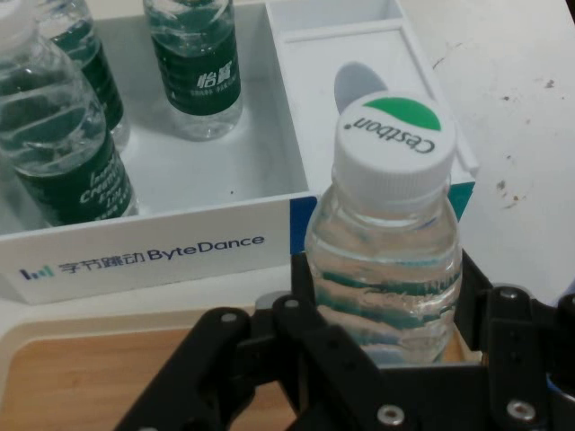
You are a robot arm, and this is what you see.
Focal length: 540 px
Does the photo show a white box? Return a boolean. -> True
